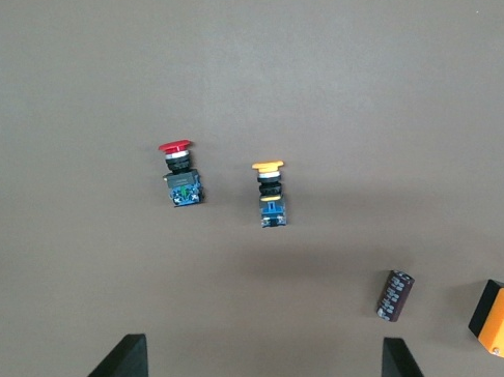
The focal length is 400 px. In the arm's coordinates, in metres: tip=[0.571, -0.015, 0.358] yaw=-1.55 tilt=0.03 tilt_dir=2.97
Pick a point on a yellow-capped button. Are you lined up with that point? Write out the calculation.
Yellow-capped button: pixel (269, 194)
Spot straight below the gripper: (285, 210)
Gap right in the picture ≈ -0.020 m
Gap up in the picture ≈ 0.020 m
Picture right, in the arm's axes = (cos(yaw), sin(yaw)) = (cos(-1.55), sin(-1.55)) = (0.021, -1.000)
Picture up, in the arm's axes = (-sin(yaw), cos(yaw)) = (1.000, 0.021)
Move = gap right × picture right + gap up × picture up = -0.020 × (0.021, -1.000) + 0.020 × (1.000, 0.021) = (0.020, 0.020) m
New position = tip + move = (0.571, -0.015) + (0.020, 0.020) = (0.591, 0.005) m
Length of the move = √(0.020² + 0.020²) = 0.028 m
Lined up (within 0.02 m)? 0.028 ≥ 0.02, so no
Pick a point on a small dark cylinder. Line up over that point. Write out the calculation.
Small dark cylinder: pixel (396, 294)
Spot straight below the gripper: (285, 210)
Gap right in the picture ≈ 0.141 m
Gap up in the picture ≈ -0.113 m
Picture right, in the arm's axes = (cos(yaw), sin(yaw)) = (cos(-1.55), sin(-1.55)) = (0.021, -1.000)
Picture up, in the arm's axes = (-sin(yaw), cos(yaw)) = (1.000, 0.021)
Move = gap right × picture right + gap up × picture up = 0.141 × (0.021, -1.000) + (-0.113) × (1.000, 0.021) = (-0.110, -0.143) m
New position = tip + move = (0.571, -0.015) + (-0.110, -0.143) = (0.461, -0.158) m
Length of the move = √((-0.110)² + (-0.143)²) = 0.180 m
Lined up already (within 0.02 m)? 0.180 ≥ 0.02, so no
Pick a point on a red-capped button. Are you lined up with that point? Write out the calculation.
Red-capped button: pixel (177, 174)
Spot straight below the gripper: (285, 210)
Gap right in the picture ≈ -0.130 m
Gap up in the picture ≈ 0.046 m
Picture right, in the arm's axes = (cos(yaw), sin(yaw)) = (cos(-1.55), sin(-1.55)) = (0.021, -1.000)
Picture up, in the arm's axes = (-sin(yaw), cos(yaw)) = (1.000, 0.021)
Move = gap right × picture right + gap up × picture up = -0.130 × (0.021, -1.000) + 0.046 × (1.000, 0.021) = (0.043, 0.131) m
New position = tip + move = (0.571, -0.015) + (0.043, 0.131) = (0.614, 0.116) m
Length of the move = √(0.043² + 0.131²) = 0.138 m
Lined up (within 0.02 m)? 0.138 ≥ 0.02, so no
